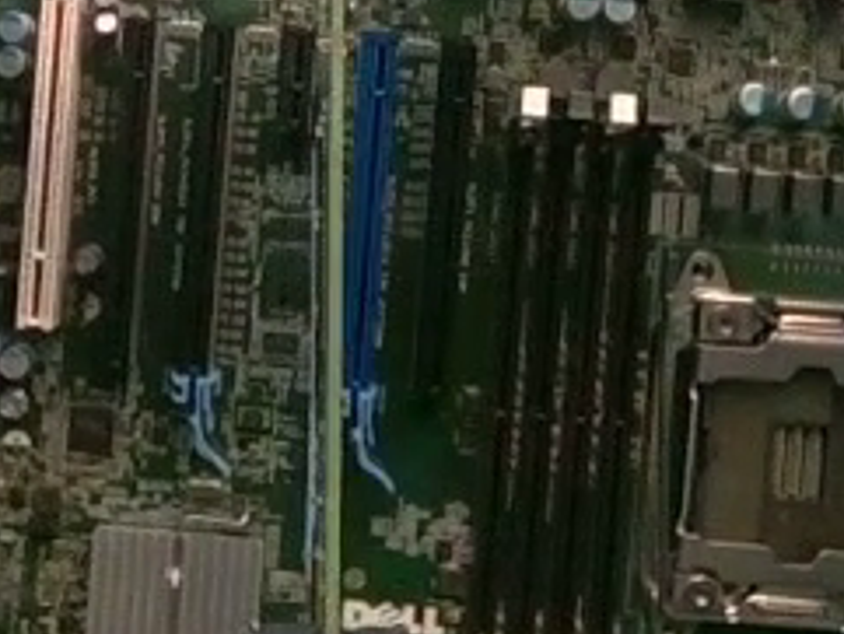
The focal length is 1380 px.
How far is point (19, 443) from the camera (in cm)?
36.3
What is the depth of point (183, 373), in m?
0.356
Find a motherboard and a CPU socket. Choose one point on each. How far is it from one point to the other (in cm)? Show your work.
Motherboard: at (600, 267), depth ~ 35.6 cm
CPU socket: at (796, 401), depth ~ 35.3 cm
Gap across the image ~ 6.1 cm
Depth gap = 35.6 - 35.3 = 0.3 cm
Distance = sqrt(gap across the image**2 + depth gap**2) = sqrt(6.1**2 + 0.3**2) = 6.1 cm
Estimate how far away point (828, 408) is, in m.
0.353
